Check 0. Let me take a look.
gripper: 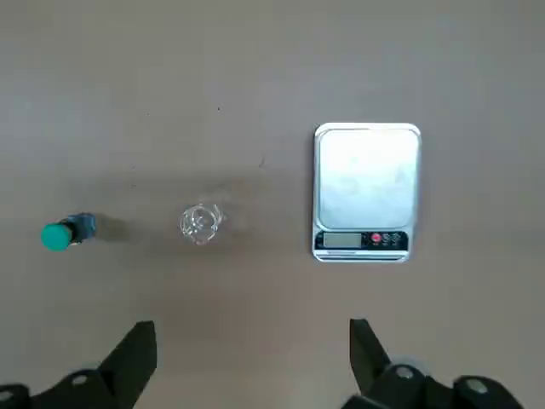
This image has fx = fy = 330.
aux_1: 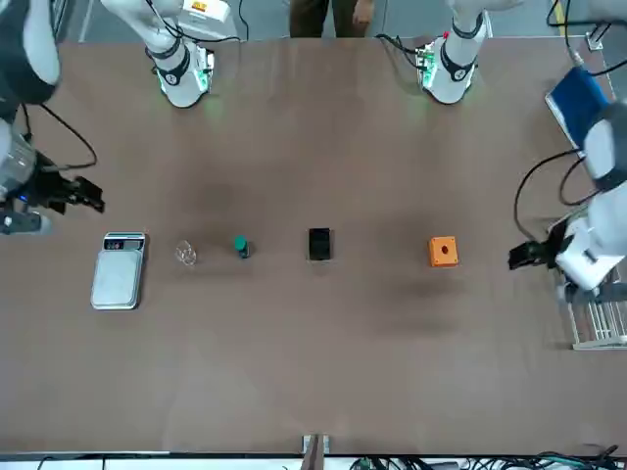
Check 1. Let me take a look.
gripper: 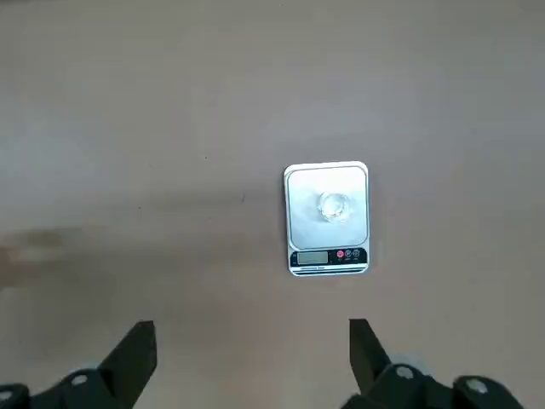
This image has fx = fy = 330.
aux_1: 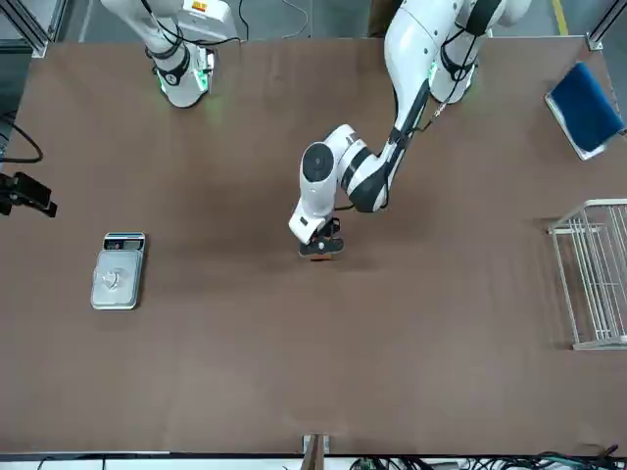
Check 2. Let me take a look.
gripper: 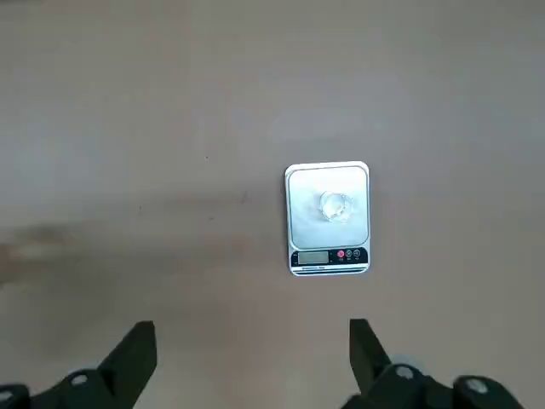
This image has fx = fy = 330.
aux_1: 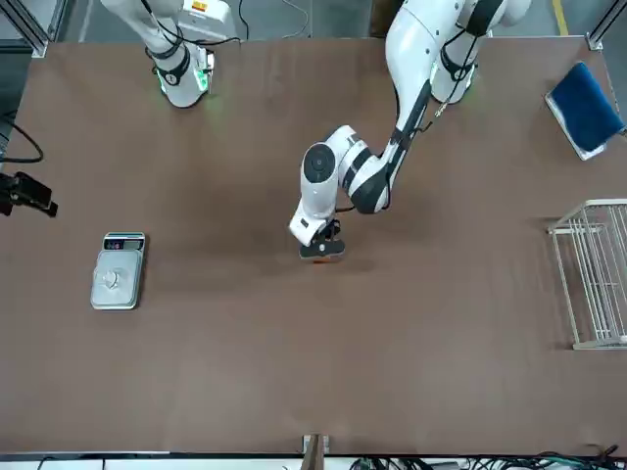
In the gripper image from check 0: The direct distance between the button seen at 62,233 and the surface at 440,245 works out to 21 in.
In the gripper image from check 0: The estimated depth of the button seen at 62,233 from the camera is 17 in.
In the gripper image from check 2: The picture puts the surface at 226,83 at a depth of 23 in.
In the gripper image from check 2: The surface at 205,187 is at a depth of 24 in.
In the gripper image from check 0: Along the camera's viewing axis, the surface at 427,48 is 18 in out.
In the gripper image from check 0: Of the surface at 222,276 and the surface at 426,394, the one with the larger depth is the surface at 222,276.
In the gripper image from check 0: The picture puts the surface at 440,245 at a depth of 20 in.
